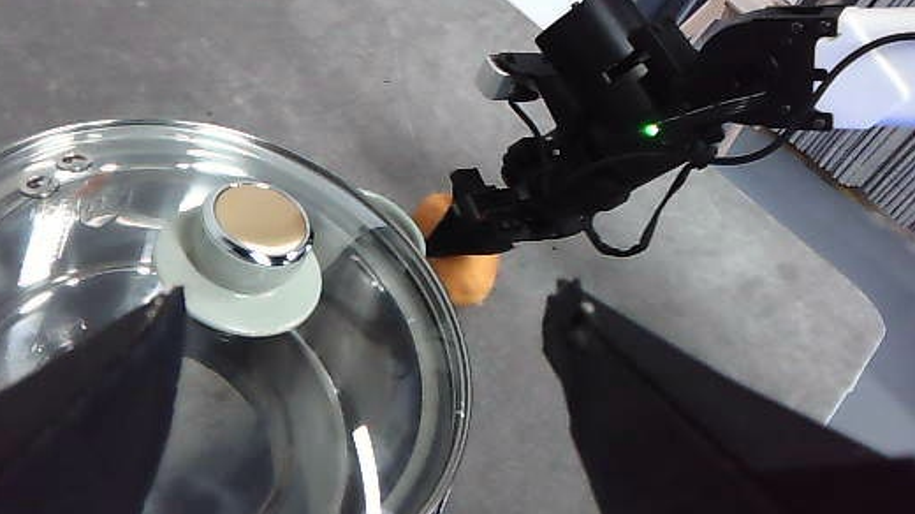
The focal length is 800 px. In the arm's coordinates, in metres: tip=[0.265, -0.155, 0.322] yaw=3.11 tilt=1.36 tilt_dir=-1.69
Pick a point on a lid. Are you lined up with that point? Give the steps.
Lid: pixel (314, 447)
Where the gripper would land if lowered straight down: below the image
Offset right in the image ~ 0.070 m
Offset up in the image ~ 0.170 m
Image right, in the arm's axes = (cos(yaw), sin(yaw)) = (cos(3.11), sin(3.11)) = (-1.000, 0.032)
Image up, in the arm's axes = (-sin(yaw), cos(yaw)) = (-0.032, -1.000)
Move = offset right * image right + offset up * image up = 0.070 * (-1.000, 0.032) + 0.170 * (-0.032, -1.000) = (-0.075, -0.168) m
New position = tip + move = (0.265, -0.155) + (-0.075, -0.168) = (0.190, -0.323) m
Distance to move = sqrt((-0.075)**2 + (-0.168)**2) = 0.184 m
Lined up (within 0.02 m)? 0.184 >= 0.02, so no
